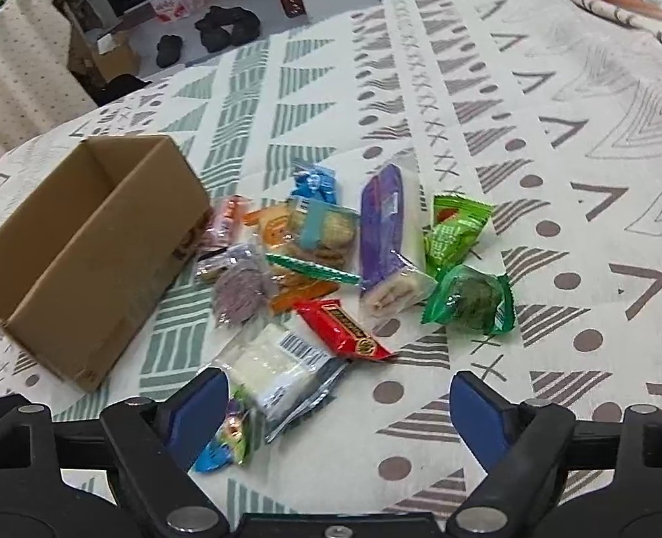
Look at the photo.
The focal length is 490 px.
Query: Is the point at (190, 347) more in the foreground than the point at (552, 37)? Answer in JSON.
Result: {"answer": true}
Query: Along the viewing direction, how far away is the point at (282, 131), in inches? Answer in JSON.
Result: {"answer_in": 19.5}
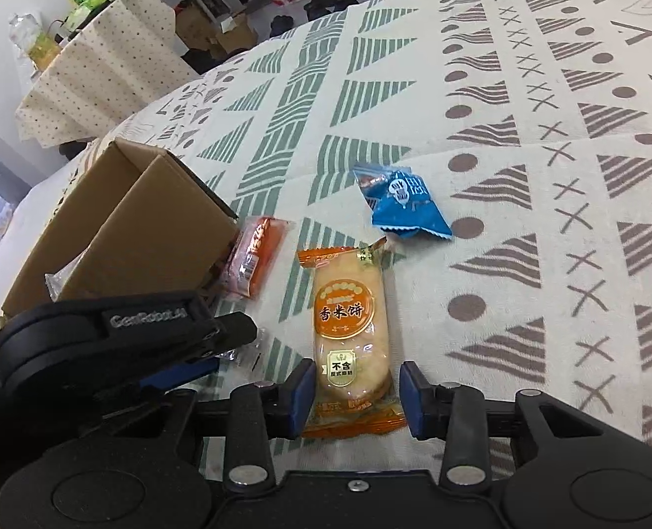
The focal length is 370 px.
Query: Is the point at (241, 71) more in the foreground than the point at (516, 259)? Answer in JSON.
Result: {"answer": false}
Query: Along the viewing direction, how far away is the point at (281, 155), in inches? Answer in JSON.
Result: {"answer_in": 11.7}
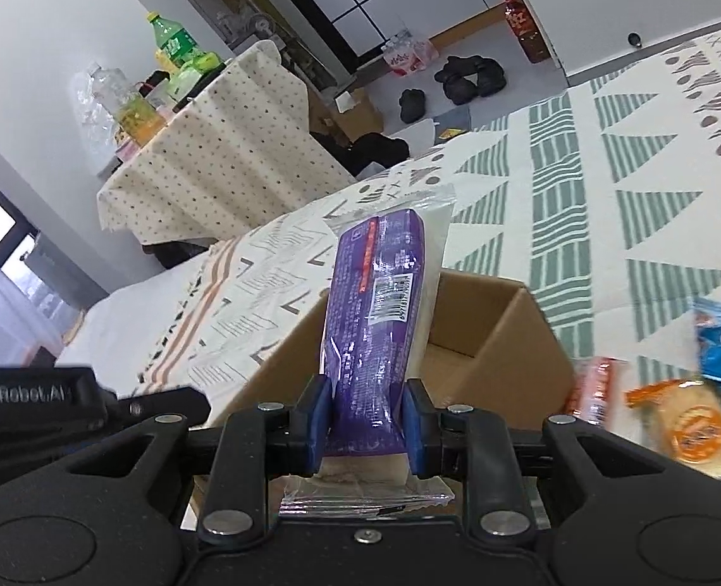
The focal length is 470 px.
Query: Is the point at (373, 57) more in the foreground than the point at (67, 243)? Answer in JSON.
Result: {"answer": false}
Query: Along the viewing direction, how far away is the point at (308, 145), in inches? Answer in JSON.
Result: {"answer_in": 38.4}
